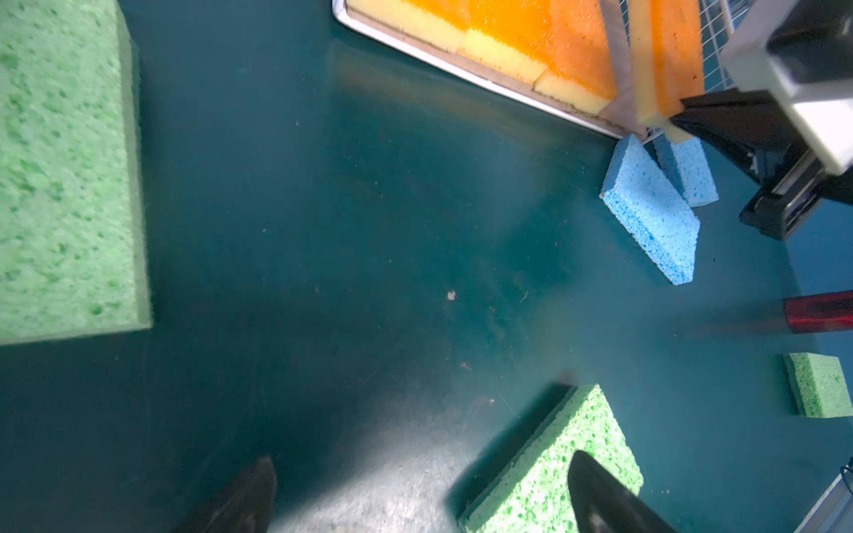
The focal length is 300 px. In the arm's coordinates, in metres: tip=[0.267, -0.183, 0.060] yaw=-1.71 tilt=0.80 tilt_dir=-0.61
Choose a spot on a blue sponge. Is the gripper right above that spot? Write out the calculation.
Blue sponge: at (641, 196)
Spot straight below the gripper: (370, 433)
Gap right in the image ≈ 0.230 m
Gap up in the image ≈ 0.160 m
Image right, in the arm's axes = (cos(yaw), sin(yaw)) = (cos(-1.71), sin(-1.71)) = (-0.139, -0.990)
Image up, in the arm's axes = (-sin(yaw), cos(yaw)) = (0.990, -0.139)
Move = gap right × image right + gap up × image up = 0.230 × (-0.139, -0.990) + 0.160 × (0.990, -0.139) = (0.126, -0.250) m
New position = tip + move = (0.267, -0.183) + (0.126, -0.250) = (0.393, -0.433) m
Length of the move = √(0.126² + (-0.250)²) = 0.280 m
Lined up (within 0.02 m)? 0.280 ≥ 0.02, so no
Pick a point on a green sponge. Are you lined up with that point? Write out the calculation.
Green sponge: at (72, 241)
Spot straight below the gripper: (370, 433)
Gap right in the image ≈ -0.103 m
Gap up in the image ≈ 0.064 m
Image right, in the arm's axes = (cos(yaw), sin(yaw)) = (cos(-1.71), sin(-1.71)) = (-0.139, -0.990)
Image up, in the arm's axes = (-sin(yaw), cos(yaw)) = (0.990, -0.139)
Move = gap right × image right + gap up × image up = -0.103 × (-0.139, -0.990) + 0.064 × (0.990, -0.139) = (0.078, 0.093) m
New position = tip + move = (0.267, -0.183) + (0.078, 0.093) = (0.345, -0.090) m
Length of the move = √(0.078² + 0.093²) = 0.121 m
Lined up (within 0.02 m)? 0.121 ≥ 0.02, so no
